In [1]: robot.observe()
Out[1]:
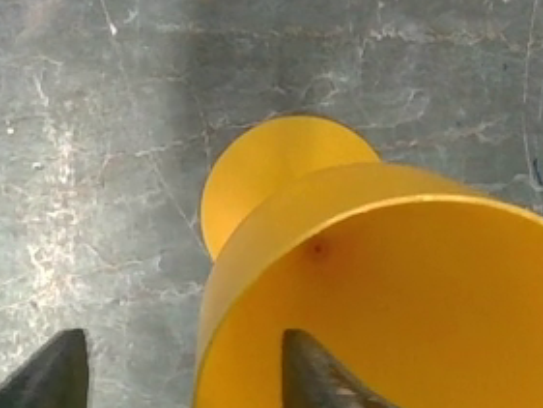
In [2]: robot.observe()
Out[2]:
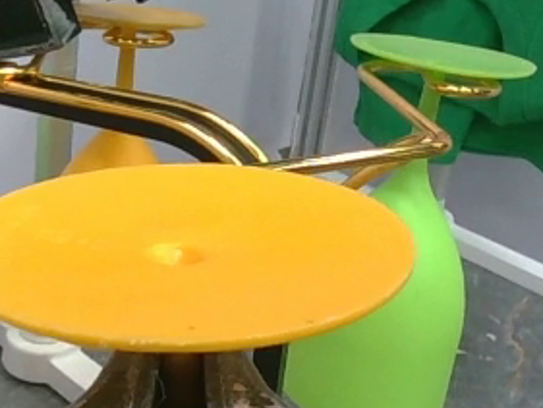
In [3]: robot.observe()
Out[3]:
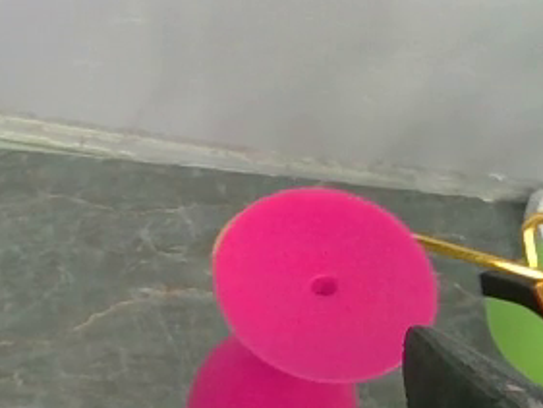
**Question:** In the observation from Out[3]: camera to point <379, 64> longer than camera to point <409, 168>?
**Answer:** No

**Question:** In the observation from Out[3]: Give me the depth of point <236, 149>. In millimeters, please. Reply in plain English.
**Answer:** It's roughly 624 millimetres from the lens.

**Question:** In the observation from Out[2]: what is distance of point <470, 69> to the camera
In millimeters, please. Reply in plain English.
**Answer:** About 313 millimetres from the camera.

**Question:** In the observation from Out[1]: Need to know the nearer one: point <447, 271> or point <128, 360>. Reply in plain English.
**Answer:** Pretty sure it's point <447, 271>.

